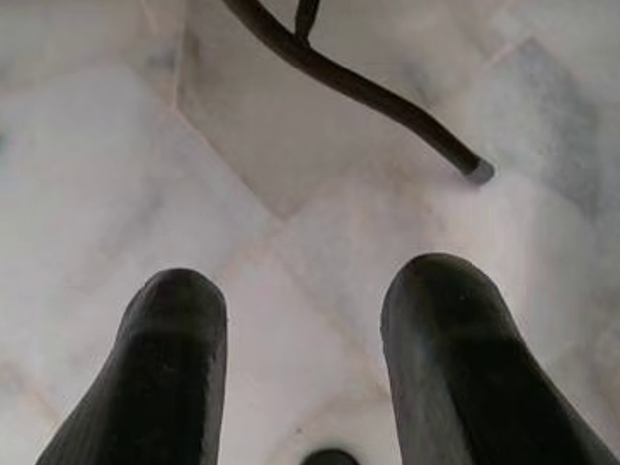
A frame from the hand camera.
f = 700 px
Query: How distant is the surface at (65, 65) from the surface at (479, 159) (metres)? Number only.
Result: 0.428
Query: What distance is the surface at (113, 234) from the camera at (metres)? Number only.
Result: 0.661
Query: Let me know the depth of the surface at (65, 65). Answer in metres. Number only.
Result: 0.709
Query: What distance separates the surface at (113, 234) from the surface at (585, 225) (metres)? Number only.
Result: 0.459
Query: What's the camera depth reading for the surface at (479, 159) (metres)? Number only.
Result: 0.675
